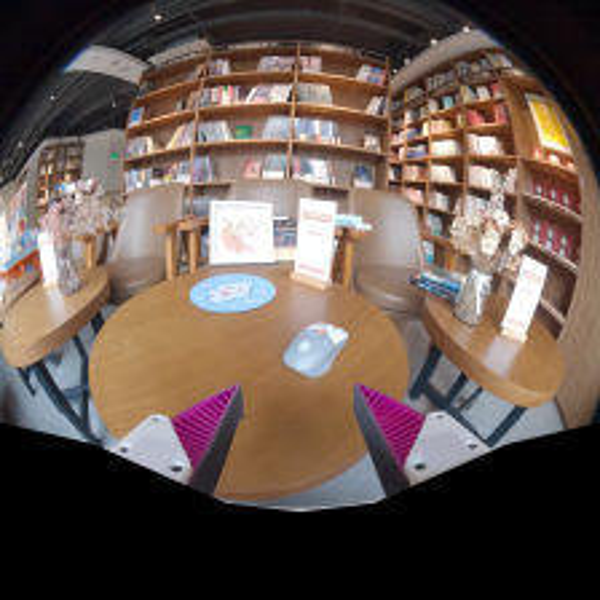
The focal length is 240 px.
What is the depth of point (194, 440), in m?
0.084
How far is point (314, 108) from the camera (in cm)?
151.6
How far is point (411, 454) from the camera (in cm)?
7.0
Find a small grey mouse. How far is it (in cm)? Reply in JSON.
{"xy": [314, 349], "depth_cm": 31.9}
